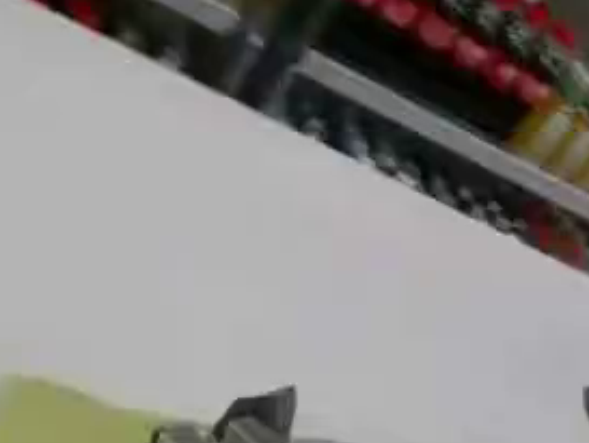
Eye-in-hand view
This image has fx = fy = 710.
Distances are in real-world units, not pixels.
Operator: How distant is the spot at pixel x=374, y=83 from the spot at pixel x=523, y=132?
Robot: 319 mm
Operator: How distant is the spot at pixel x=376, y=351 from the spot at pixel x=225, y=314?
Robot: 95 mm
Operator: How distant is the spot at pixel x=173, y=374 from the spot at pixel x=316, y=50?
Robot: 846 mm
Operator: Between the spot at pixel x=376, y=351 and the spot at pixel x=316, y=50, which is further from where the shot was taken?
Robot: the spot at pixel x=316, y=50
